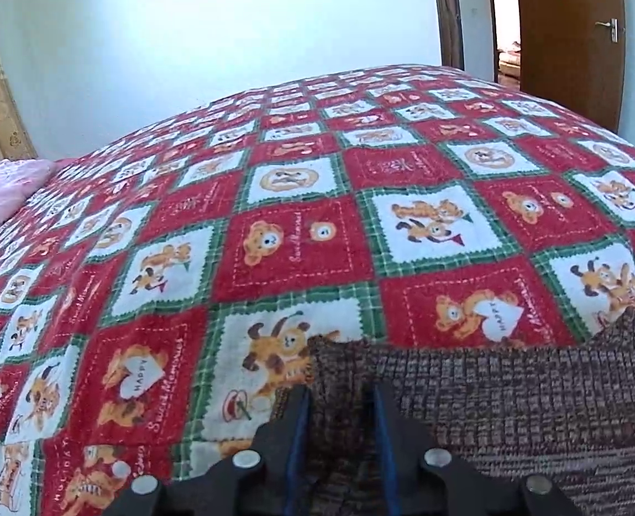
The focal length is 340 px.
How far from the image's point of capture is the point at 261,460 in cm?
6.7

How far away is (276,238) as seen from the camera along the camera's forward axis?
0.23 meters

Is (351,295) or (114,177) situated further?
(114,177)

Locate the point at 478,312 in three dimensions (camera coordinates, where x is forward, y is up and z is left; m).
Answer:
(0.155, -0.025, -0.081)

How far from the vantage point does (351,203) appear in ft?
0.82

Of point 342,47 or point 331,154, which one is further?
point 342,47

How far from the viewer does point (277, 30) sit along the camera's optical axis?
1.61 m

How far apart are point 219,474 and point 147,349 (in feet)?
0.43

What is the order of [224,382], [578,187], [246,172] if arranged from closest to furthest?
[224,382], [578,187], [246,172]

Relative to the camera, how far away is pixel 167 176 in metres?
0.41

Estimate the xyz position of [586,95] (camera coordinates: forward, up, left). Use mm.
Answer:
(1457, 1123, -1636)

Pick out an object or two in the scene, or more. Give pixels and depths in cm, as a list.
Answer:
- bed cover [295,243]: 22.1 cm

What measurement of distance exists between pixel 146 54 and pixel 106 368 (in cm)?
204.3

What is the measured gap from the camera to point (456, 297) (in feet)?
0.54

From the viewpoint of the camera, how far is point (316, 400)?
0.352 feet

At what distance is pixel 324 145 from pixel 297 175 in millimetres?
80

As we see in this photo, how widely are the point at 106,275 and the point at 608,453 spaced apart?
33.4cm

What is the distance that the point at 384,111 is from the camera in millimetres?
465
